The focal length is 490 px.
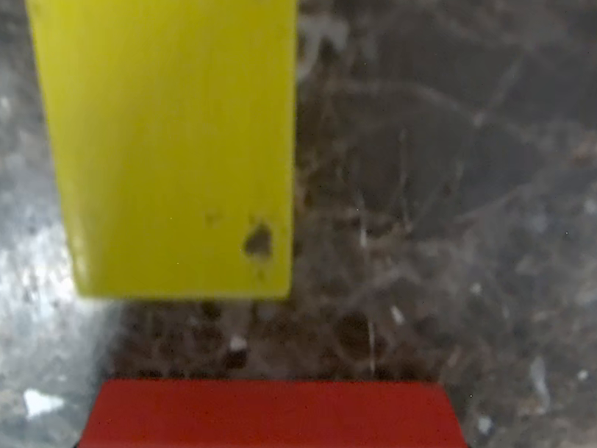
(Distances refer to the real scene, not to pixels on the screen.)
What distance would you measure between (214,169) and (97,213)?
16mm

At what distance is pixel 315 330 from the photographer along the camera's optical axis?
0.289 feet

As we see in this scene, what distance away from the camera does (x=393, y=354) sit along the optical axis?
0.091m

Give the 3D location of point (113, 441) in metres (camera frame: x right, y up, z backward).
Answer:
(-0.029, -0.031, -0.078)

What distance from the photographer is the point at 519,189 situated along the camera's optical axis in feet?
0.258

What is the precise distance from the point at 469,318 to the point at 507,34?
0.145 feet

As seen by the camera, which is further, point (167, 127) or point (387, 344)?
point (387, 344)

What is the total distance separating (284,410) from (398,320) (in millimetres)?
24

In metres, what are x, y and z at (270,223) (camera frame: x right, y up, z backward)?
(-0.004, 0.000, -0.063)

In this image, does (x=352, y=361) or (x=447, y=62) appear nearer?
(x=447, y=62)

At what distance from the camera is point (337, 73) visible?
0.225 ft

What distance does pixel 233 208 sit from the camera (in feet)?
0.202

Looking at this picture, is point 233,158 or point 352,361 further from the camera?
point 352,361

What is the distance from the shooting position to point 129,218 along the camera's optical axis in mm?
61

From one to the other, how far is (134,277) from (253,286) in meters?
0.016

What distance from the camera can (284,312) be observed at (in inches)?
3.39

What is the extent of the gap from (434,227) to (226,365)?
43 mm

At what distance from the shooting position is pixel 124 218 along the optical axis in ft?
0.201

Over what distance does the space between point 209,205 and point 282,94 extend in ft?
0.052

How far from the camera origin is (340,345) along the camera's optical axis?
0.090 metres

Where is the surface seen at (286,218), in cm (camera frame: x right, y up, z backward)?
(-0.2, 0.1, -6.3)
